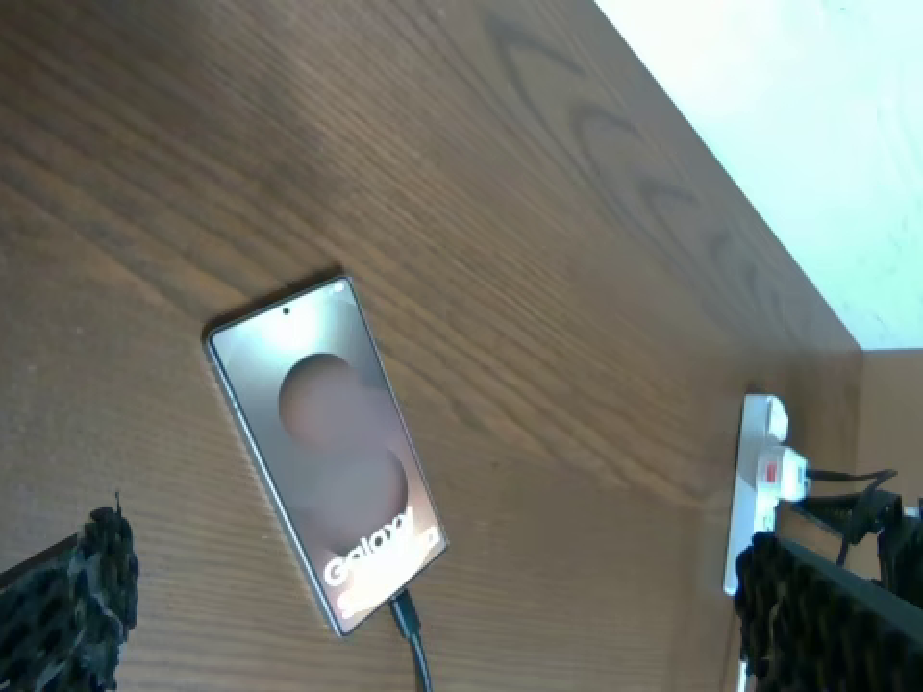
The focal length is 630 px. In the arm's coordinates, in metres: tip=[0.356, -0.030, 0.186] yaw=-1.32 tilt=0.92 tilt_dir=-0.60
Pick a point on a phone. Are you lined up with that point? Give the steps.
Phone: at (295, 354)
Going straight down, the gripper lands at: (83, 467)
Error right in the image ≈ 0.080 m
Error up in the image ≈ 0.048 m
Image right, in the arm's axes = (cos(yaw), sin(yaw)) = (cos(-1.32), sin(-1.32)) = (0.248, -0.969)
Image up, in the arm's axes = (-sin(yaw), cos(yaw)) = (0.969, 0.248)
Move = error right × image right + error up × image up = 0.080 × (0.248, -0.969) + 0.048 × (0.969, 0.248) = (0.066, -0.066) m
New position = tip + move = (0.356, -0.030) + (0.066, -0.066) = (0.422, -0.096) m
Distance to move = √(0.066² + (-0.066)²) = 0.093 m
Lined up (within 0.02 m)? 0.093 ≥ 0.02, so no
